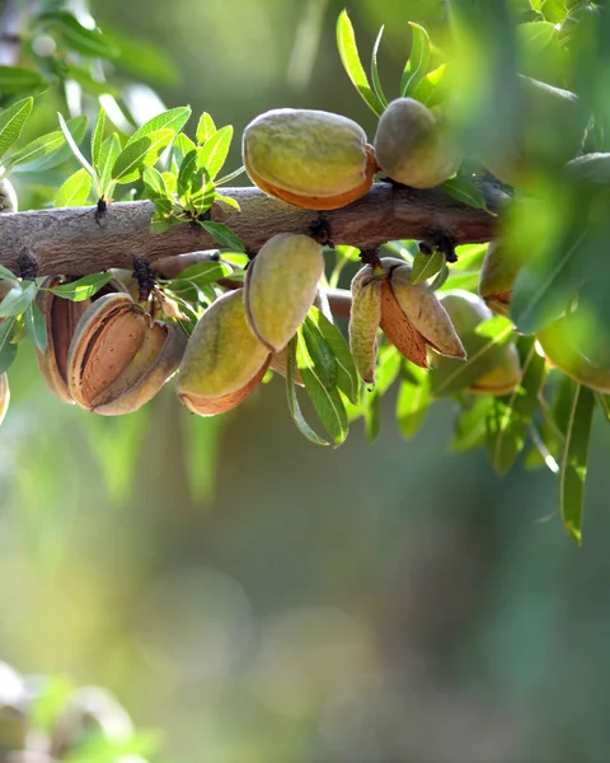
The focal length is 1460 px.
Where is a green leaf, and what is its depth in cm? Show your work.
Position in the image: (576, 460)
Endpoints: (576, 542), (581, 385)
Apparent size = √((581 - 576)² + (542 - 385)²) = 157 px
True size ≈ 5.7 cm
Distance = focal length × true size / apparent size = 1460 × 5.7 / 157 = 53.0 cm
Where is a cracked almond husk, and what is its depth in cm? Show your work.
Position in the image: (221, 359)
Endpoints: (206, 415), (242, 289)
Apparent size = √((242 - 206)² + (415 - 289)²) = 131 px
True size ≈ 3.9 cm
Distance = focal length × true size / apparent size = 1460 × 3.9 / 131 = 43.5 cm
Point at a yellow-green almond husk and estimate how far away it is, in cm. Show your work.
Position in the image: (309, 157)
Endpoints: (243, 140), (374, 173)
Apparent size = √((374 - 243)² + (173 - 140)²) = 135 px
True size ≈ 3.9 cm
Distance = focal length × true size / apparent size = 1460 × 3.9 / 135 = 42.2 cm
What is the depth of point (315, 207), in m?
0.429
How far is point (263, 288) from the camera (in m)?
0.421
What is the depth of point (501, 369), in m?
0.541
